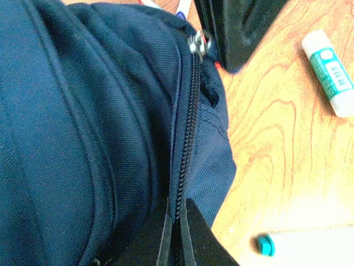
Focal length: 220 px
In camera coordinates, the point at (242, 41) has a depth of 4 inches.
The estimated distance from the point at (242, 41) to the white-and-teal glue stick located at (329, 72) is 5 inches.
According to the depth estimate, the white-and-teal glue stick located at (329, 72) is 7 inches from the camera.
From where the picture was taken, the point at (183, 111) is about 4 inches away.
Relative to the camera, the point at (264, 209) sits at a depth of 6 inches.
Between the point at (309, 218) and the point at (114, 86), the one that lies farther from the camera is the point at (309, 218).
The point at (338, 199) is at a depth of 6 inches.
